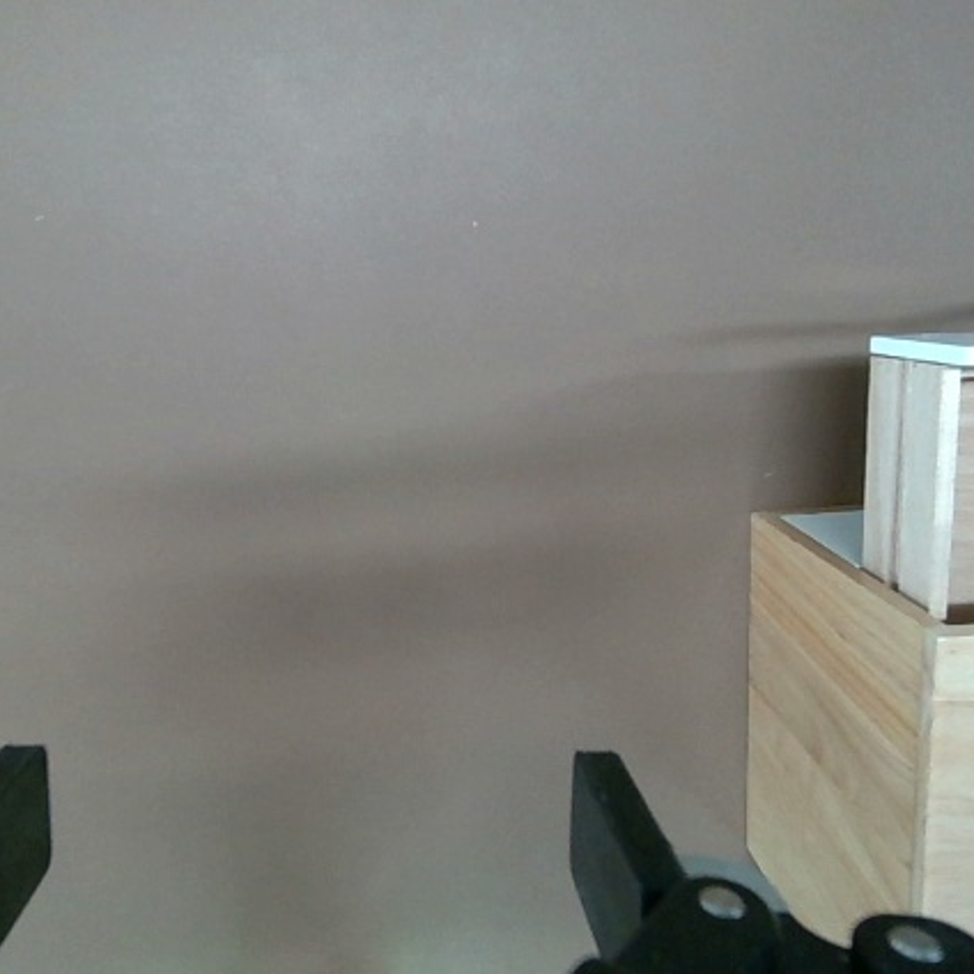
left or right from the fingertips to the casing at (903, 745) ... right
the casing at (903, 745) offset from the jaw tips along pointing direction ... 26.0 cm
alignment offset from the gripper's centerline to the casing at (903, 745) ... 27.2 cm right; 11.4 cm down
